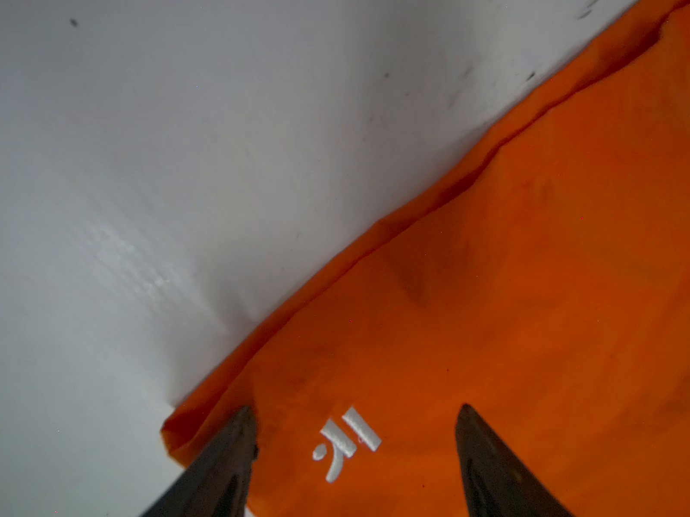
### Using depth, how far is pixel (44, 462) from the white logo at (347, 443) in centimetres? Digits only.
10.5

### What distance separates the white logo at (347, 443) from the camera in centimetres? Digits only.
12.9

### What's the camera depth reading for pixel (524, 433) in centimetres? Digits only.
15.4

